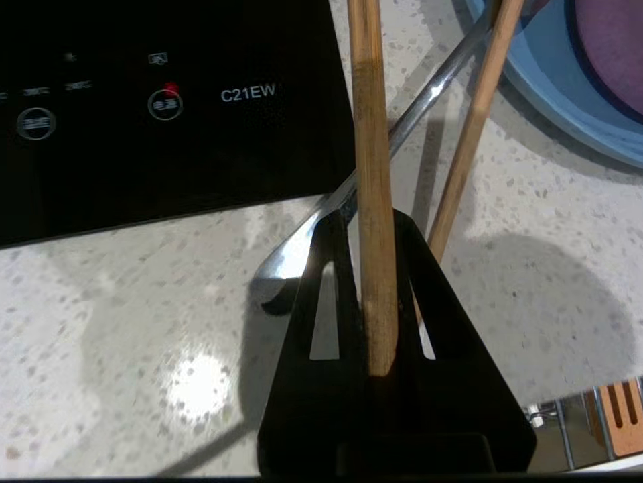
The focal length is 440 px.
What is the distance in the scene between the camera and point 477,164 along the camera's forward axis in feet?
0.607

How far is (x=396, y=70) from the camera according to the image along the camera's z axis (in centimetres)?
18.8

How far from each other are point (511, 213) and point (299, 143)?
9.4cm

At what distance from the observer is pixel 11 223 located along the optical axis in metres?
0.166

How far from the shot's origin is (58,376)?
0.164 metres

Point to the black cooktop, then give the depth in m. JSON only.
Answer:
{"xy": [102, 115], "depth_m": 0.172}

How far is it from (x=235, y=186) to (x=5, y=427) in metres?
0.124

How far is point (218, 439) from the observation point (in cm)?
16.4

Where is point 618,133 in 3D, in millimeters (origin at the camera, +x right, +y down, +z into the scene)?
(123, -45, 178)

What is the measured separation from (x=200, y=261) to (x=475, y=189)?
118 millimetres

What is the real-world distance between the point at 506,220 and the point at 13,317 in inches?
7.93

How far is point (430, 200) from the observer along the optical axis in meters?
0.182

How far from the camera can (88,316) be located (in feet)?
0.549

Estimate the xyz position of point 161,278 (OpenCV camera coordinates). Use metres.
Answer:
(-0.063, 0.015, 0.171)

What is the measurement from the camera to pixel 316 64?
0.595 feet
